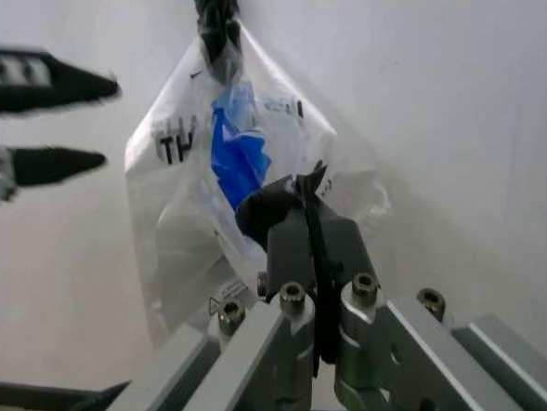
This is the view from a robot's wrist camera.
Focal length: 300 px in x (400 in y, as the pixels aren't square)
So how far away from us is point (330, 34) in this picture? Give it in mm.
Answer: 420
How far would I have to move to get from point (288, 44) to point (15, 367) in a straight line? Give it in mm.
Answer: 850
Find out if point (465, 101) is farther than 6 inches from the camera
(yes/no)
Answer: Yes.
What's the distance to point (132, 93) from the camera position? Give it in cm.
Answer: 50.7
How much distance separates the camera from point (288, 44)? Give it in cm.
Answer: 43.5
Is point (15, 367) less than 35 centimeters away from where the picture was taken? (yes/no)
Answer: No.
